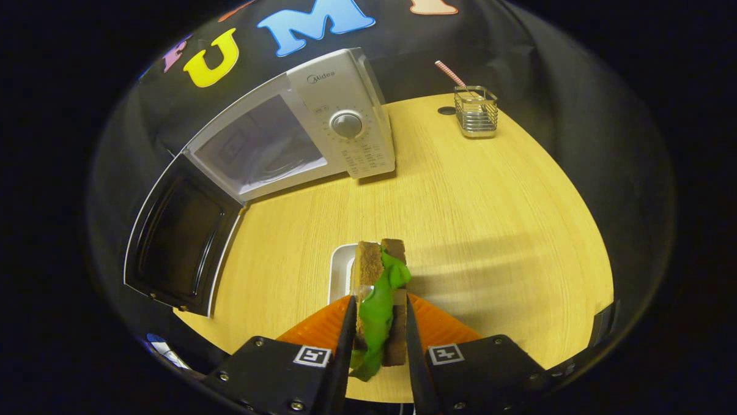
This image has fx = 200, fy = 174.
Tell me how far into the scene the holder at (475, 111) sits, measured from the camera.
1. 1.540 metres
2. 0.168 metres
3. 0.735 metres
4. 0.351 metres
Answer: 4
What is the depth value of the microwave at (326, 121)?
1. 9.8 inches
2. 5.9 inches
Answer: 1
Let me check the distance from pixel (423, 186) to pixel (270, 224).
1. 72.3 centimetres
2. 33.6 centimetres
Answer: 2
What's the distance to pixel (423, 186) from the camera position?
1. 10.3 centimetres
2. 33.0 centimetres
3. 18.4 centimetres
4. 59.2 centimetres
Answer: 2
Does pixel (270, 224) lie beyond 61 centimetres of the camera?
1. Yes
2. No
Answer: 2
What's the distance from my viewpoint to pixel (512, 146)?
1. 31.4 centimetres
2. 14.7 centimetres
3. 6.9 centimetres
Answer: 1
